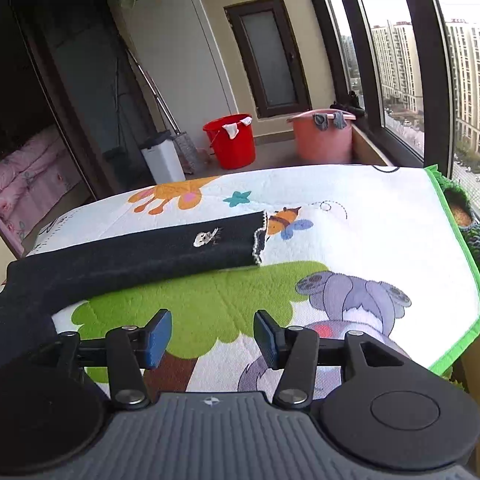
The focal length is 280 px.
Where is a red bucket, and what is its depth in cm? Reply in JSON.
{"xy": [238, 152], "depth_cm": 175.0}
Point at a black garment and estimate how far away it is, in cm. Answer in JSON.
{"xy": [43, 284], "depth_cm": 36.5}
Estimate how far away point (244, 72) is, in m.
1.77
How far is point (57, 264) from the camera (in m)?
0.40
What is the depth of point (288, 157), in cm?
176.0
